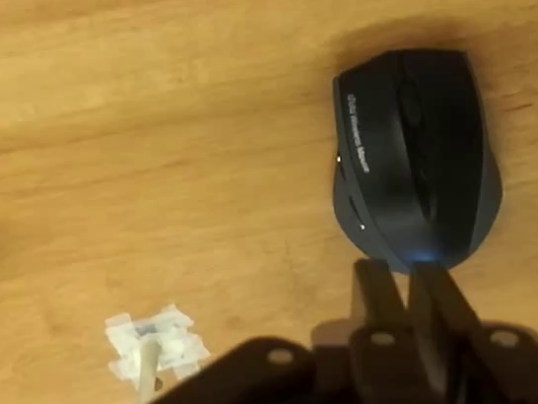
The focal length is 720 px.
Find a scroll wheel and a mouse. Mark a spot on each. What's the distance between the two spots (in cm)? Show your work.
Scroll wheel: at (407, 94), depth ≈ 27.4 cm
Mouse: at (416, 187), depth ≈ 27.9 cm
Offset across the image ≈ 3.6 cm
Depth offset = 27.9 - 27.4 = 0.5 cm
Distance = √(offset across the image² + depth offset²) = √(3.6² + 0.5²) = 3.6 cm
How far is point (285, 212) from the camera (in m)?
0.323
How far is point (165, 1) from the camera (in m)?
0.279
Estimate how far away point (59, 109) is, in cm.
29.8
